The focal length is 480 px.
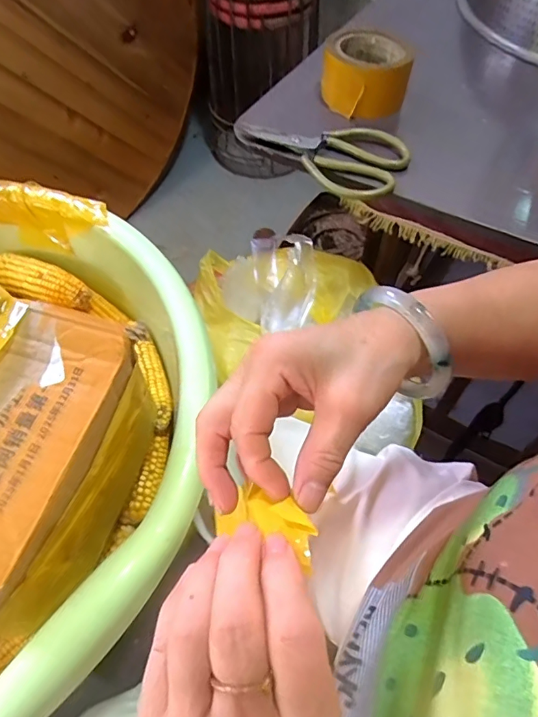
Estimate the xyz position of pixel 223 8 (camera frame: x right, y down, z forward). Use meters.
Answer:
(-0.120, -0.921, 1.265)

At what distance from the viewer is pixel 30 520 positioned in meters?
0.311

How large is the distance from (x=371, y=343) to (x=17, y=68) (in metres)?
1.214

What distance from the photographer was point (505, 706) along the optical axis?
170mm

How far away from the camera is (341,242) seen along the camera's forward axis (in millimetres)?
1362

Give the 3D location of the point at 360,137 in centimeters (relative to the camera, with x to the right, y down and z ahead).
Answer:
(10.8, -26.1, 56.8)

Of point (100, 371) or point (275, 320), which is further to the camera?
point (275, 320)

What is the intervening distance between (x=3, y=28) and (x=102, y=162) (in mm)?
356

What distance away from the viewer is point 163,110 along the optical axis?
1.427 m

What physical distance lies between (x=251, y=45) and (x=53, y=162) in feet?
2.027

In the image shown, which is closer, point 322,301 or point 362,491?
point 362,491

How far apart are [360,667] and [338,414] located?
18.7cm

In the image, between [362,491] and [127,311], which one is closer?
[362,491]

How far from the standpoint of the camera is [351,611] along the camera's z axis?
44.1 cm

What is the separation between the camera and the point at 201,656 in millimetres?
168

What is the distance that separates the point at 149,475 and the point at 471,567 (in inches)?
14.20

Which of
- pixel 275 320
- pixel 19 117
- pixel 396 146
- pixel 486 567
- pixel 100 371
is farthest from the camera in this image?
pixel 19 117

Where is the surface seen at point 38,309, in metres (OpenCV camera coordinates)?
(-0.183, -0.039, 0.382)

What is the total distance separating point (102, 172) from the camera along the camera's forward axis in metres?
1.333

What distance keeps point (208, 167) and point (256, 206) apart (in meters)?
0.275

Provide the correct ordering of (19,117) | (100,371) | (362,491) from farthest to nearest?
1. (19,117)
2. (362,491)
3. (100,371)

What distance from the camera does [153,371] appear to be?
0.529 meters

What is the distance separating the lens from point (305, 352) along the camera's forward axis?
0.737 ft
